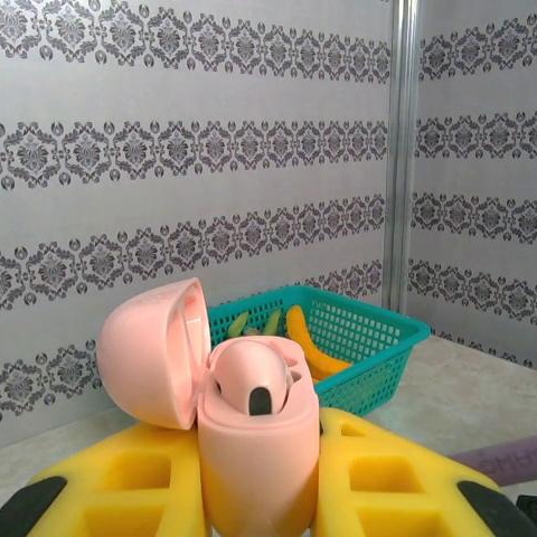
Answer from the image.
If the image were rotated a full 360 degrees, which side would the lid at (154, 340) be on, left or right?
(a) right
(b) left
(b)

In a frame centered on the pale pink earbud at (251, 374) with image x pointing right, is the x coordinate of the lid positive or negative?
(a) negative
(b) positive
(a)

